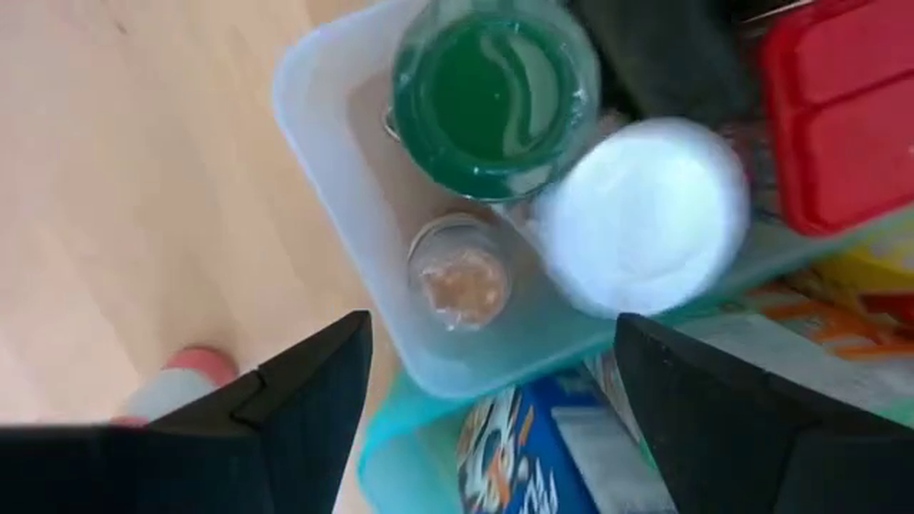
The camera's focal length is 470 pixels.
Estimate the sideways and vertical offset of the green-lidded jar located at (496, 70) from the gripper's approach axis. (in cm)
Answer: left 0.2, up 5.7
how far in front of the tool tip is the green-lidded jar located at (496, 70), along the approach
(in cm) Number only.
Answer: 0.7
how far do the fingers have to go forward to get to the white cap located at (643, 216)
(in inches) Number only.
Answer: 0.2
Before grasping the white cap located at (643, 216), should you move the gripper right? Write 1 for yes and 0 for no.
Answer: 1
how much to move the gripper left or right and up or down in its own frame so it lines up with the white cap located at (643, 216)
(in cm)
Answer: right 3.2, up 2.7
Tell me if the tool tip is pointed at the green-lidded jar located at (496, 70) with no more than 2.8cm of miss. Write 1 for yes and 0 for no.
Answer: 0
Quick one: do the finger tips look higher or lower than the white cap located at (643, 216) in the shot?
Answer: lower
